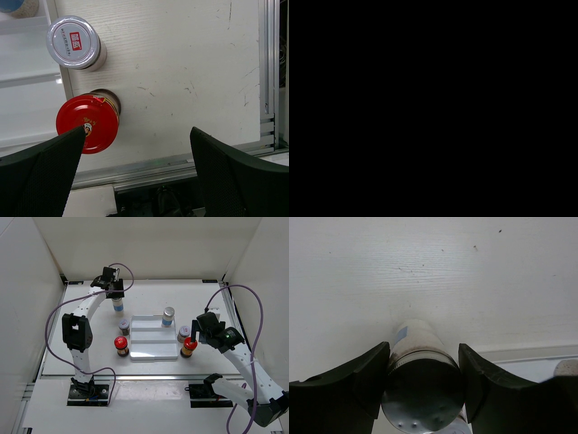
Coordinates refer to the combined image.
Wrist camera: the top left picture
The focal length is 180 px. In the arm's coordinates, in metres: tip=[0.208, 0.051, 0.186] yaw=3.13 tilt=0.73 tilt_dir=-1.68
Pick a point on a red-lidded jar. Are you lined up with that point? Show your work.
Red-lidded jar: at (88, 123)
Where the gripper would land if it went straight down: (132, 104)
Offset right in the picture ~ -0.049 m
Offset up in the picture ~ -0.003 m
Picture right, in the arm's axes = (cos(yaw), sin(yaw)) = (cos(3.13), sin(3.13)) = (-1.000, 0.012)
Picture up, in the arm's axes = (-sin(yaw), cos(yaw)) = (-0.012, -1.000)
Move = offset right * picture right + offset up * picture up = -0.049 * (-1.000, 0.012) + (-0.003) * (-0.012, -1.000) = (0.049, 0.002) m
New position = tip + move = (0.208, 0.051) + (0.049, 0.002) = (0.257, 0.053) m
Length of the move = sqrt(0.049**2 + 0.002**2) = 0.049 m
Lined up (within 0.02 m)? 0.049 >= 0.02, so no
